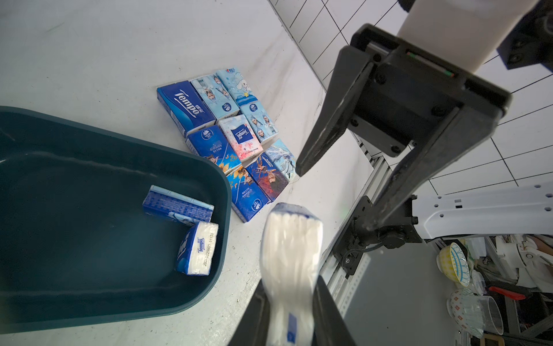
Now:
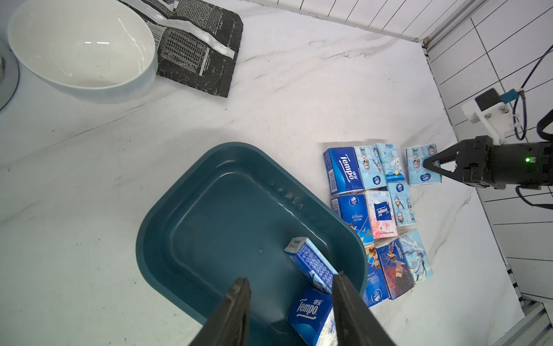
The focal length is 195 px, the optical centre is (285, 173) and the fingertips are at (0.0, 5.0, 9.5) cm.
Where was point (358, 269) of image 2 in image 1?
[223, 189]
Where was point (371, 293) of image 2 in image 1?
[250, 205]
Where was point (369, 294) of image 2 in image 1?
[248, 207]
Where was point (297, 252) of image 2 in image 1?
[144, 204]
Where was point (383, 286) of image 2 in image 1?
[261, 195]
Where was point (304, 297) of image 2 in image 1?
[181, 241]
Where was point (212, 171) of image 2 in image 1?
out of view
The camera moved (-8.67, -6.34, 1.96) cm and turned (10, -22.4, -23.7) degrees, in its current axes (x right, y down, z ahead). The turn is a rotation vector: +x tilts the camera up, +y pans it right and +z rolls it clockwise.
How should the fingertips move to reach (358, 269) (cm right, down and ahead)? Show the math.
Same point in image 1: (223, 189)
Lens distortion: small
With the camera's turn undone = (223, 189) rotated by (-10, 22.4, 23.7) degrees = (291, 211)
Parallax in x = 291 − 358 = -67 px
Pixels from centre = 291 − 285 = 6 px
Depth = (focal length × move right − pixels from centre × move ahead) / parallax = (195 × (-8.67) − 6 × 1.96) / (-67) = (-1690.65 − 11.76) / (-67) = -1702.41 / (-67) = 25.4 cm
Right of the camera ≈ 9.5 cm
Down from the camera ≈ 11.7 cm
From the fingertips = (right, down, depth) − fingertips = (9.5, 11.7, 25.4) − (0.0, 5.0, 9.5) = (9.5, 6.7, 15.9) cm
Would the fingertips close on that exact spot? no
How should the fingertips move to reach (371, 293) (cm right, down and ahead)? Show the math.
Same point in image 1: (250, 205)
Lens distortion: small
With the camera's turn undone = (250, 205) rotated by (-10, 22.4, 23.7) degrees = (308, 239)
Parallax in x = 308 − 371 = -63 px
Pixels from centre = 308 − 285 = 23 px
Depth = (focal length × move right − pixels from centre × move ahead) / parallax = (195 × (-8.67) − 23 × 1.96) / (-63) = (-1690.65 − 45.08) / (-63) = -1735.73 / (-63) = 27.6 cm
Right of the camera ≈ 12.1 cm
Down from the camera ≈ 16.0 cm
From the fingertips = (right, down, depth) − fingertips = (12.1, 16.0, 27.6) − (0.0, 5.0, 9.5) = (12.1, 11.0, 18.1) cm
Would the fingertips close on that exact spot? no
